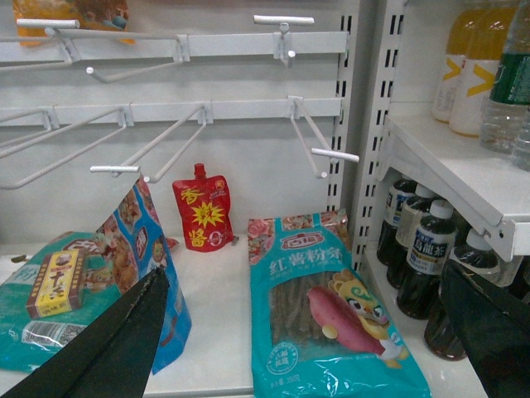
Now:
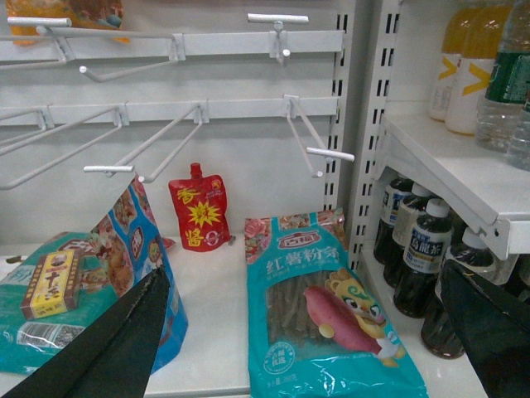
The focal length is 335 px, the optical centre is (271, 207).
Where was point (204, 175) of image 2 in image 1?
[207, 175]
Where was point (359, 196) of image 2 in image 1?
[363, 197]
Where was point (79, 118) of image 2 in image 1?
[84, 119]
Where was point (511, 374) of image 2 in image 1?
on the gripper
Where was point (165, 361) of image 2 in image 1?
[168, 361]
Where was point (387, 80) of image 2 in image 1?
[392, 81]
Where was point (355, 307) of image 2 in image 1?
[359, 308]
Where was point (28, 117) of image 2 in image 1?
[34, 117]
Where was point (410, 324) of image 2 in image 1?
[413, 326]
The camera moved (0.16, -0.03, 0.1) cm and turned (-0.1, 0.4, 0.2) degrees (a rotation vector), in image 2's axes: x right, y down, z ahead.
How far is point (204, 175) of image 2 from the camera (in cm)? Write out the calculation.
In image 1: (207, 175)
Lens distortion: small
Without the rotation = (207, 175) rotated by (0.1, -0.4, -0.2) degrees = (204, 175)
Shift in x = 204 − 204 = 0 px, too small to triangulate
Depth by eye ≈ 63.3 cm
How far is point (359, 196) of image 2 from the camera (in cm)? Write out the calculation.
In image 1: (363, 197)
Lens distortion: small
Without the rotation = (363, 197) rotated by (0.1, -0.4, -0.2) degrees = (360, 196)
Shift in x = 360 − 359 = 1 px, too small to triangulate
Depth by eye ≈ 67.9 cm
